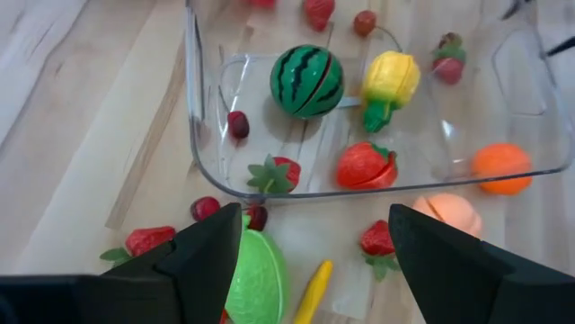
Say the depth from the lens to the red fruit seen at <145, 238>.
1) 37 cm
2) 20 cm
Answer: 2)
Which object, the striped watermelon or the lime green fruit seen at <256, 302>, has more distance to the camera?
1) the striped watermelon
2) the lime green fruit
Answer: 1)
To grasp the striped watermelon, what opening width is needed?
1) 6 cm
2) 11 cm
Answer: 1)
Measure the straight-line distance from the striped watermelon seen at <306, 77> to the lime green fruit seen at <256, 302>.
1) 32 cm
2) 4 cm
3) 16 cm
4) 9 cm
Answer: 3)
